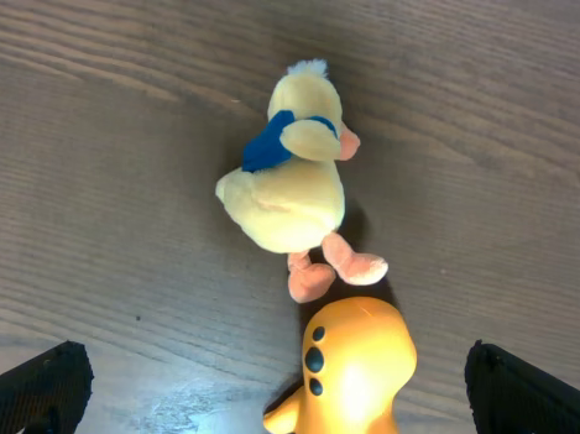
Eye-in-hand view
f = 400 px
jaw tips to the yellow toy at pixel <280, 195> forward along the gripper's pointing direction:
14 cm
